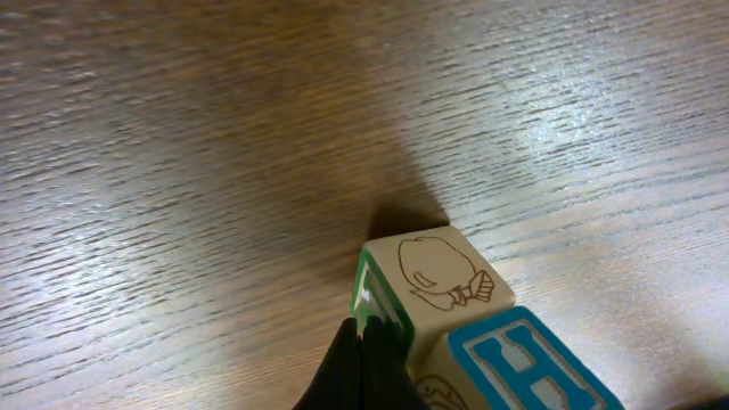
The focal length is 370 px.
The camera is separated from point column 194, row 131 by 3 in.
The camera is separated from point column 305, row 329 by 5 in.
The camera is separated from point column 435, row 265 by 4 in.
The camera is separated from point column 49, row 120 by 3 in.
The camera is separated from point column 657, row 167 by 5 in.
